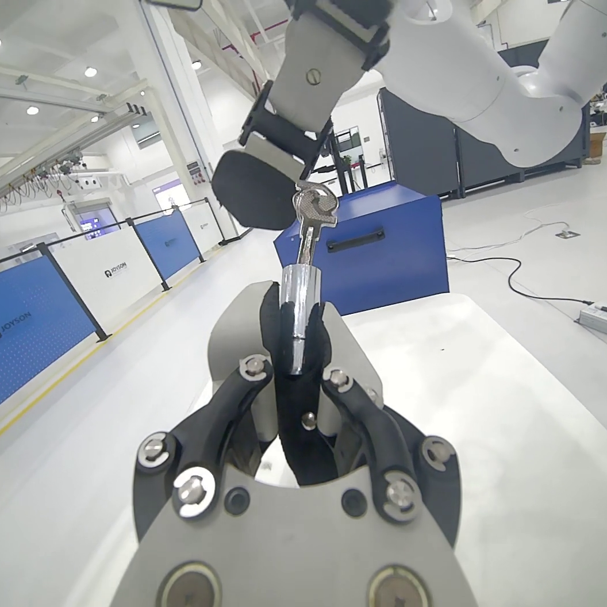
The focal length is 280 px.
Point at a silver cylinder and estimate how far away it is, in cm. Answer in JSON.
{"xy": [302, 279], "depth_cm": 12.6}
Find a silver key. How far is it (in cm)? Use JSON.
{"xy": [317, 205], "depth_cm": 14.2}
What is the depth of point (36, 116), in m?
4.04
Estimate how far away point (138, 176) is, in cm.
580.5
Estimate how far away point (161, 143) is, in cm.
556.1
